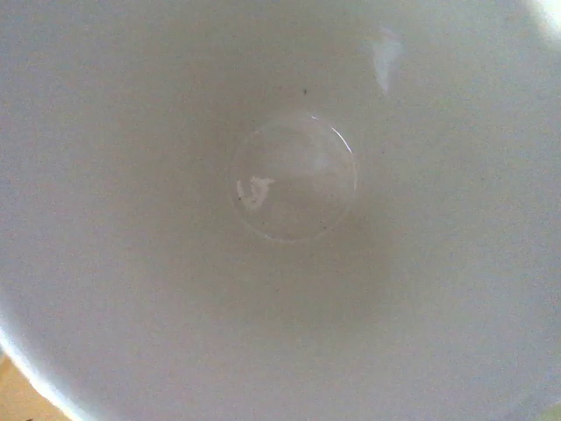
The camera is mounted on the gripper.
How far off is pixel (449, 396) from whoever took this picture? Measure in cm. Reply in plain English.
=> The depth of pixel (449, 396) is 5 centimetres.
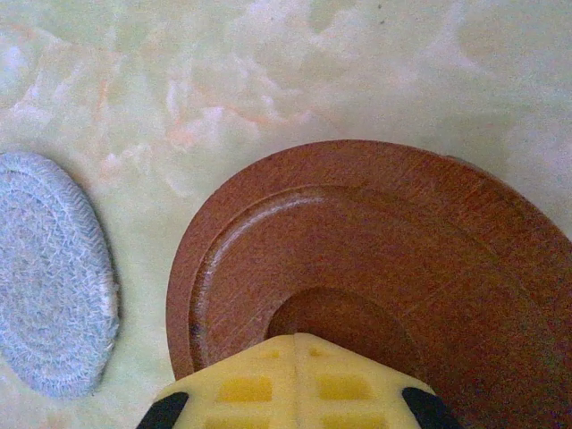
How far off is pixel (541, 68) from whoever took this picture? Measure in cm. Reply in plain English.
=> The depth of pixel (541, 68) is 7 centimetres.
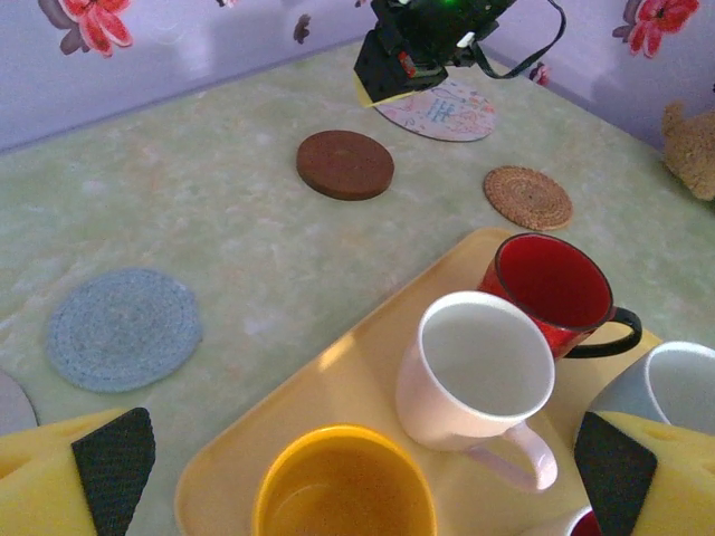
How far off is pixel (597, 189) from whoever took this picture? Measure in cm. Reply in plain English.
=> The depth of pixel (597, 189) is 55 centimetres.
